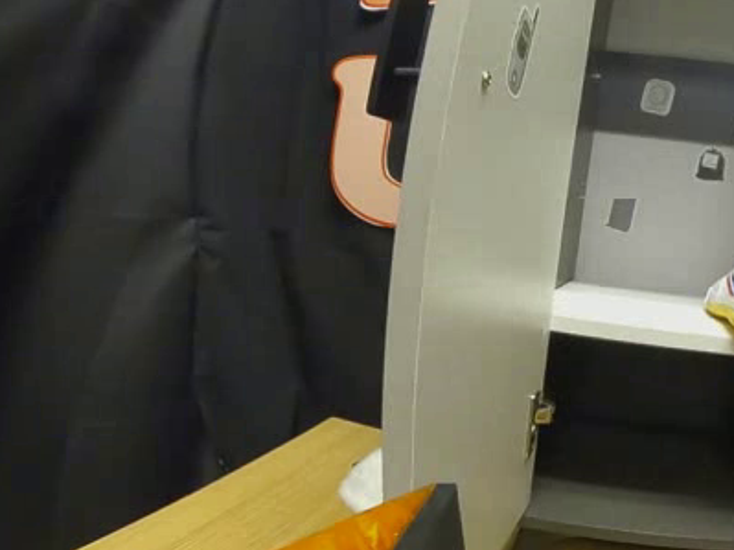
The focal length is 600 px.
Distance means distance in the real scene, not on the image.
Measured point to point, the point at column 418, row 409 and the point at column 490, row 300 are 9.4cm apart.
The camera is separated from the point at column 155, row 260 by 95.7cm.
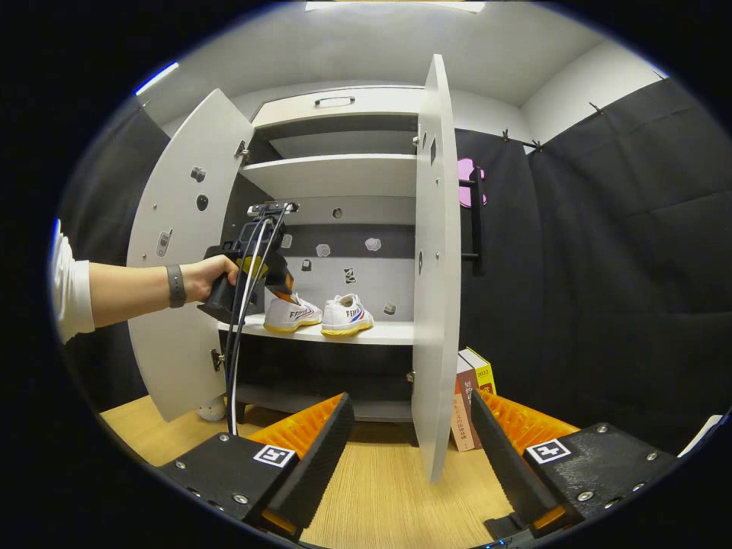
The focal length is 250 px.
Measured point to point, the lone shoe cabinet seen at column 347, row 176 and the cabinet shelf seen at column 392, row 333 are 48.3cm apart.
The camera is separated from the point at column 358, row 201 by 80.8cm.
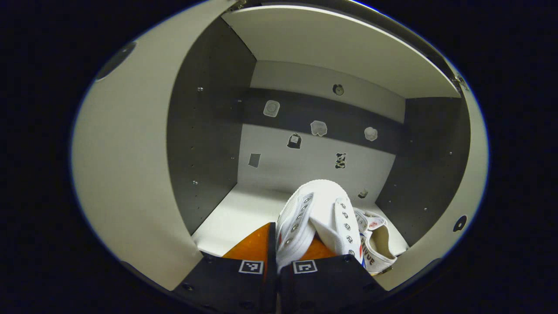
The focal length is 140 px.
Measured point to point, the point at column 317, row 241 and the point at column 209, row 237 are 21.7cm apart.
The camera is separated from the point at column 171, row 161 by 13.8cm.
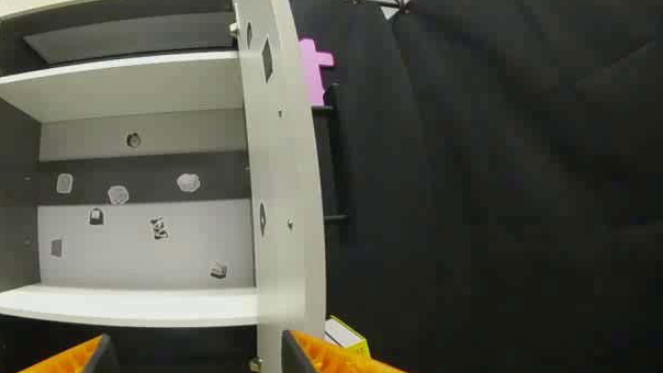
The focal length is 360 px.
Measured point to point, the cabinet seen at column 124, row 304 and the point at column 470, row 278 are 84.5cm apart.
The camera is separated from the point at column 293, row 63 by 26.2cm.
